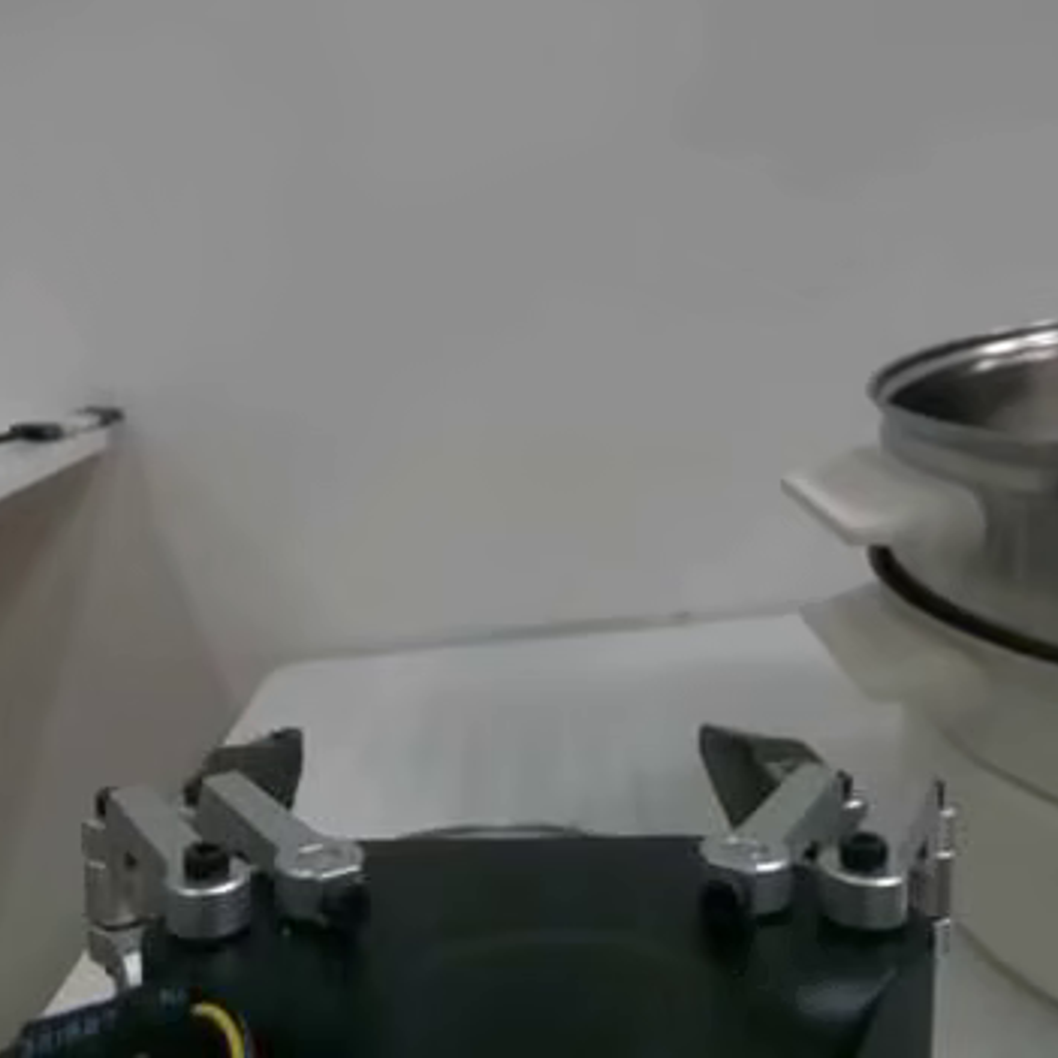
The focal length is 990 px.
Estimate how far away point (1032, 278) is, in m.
0.659
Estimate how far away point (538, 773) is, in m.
0.580
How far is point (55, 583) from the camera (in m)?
0.812
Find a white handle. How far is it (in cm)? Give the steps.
Location: (881, 504)
Edges: (791, 495), (972, 495)
Span in pixels = 972 - 791 = 181 px
Physical span ≈ 6.5 cm
Depth = focal length * physical span / span in pixels = 990 * 6.5 / 181 = 35.6 cm
